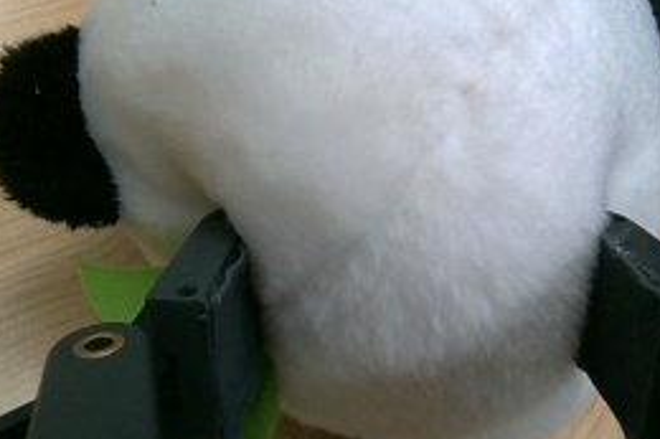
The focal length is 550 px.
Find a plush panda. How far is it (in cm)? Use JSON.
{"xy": [420, 95], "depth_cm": 8.3}
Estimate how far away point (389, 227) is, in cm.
8.6
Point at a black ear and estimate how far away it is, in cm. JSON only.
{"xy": [39, 153], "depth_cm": 10.8}
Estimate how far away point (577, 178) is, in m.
0.090
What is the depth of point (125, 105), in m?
0.096
